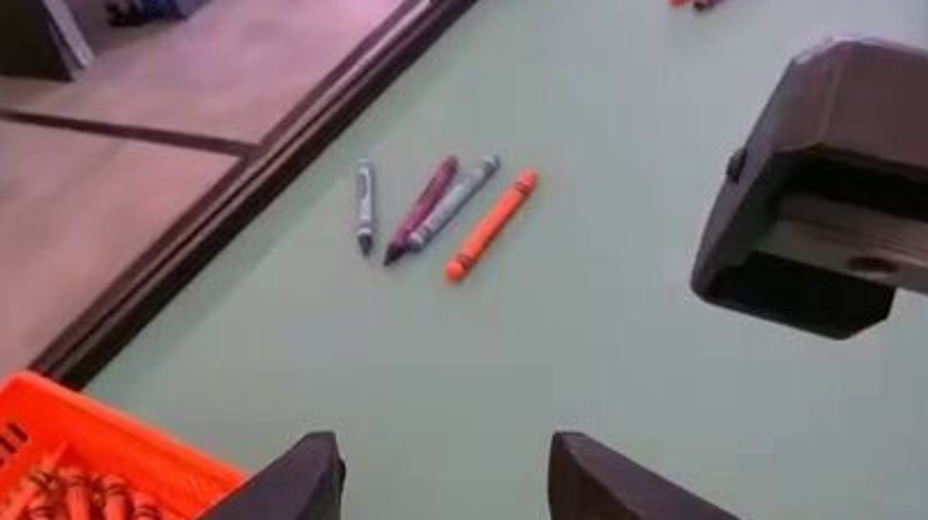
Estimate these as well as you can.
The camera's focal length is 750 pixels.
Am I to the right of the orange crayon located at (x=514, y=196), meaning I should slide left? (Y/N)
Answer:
N
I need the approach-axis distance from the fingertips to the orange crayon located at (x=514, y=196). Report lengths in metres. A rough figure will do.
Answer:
about 0.28 metres
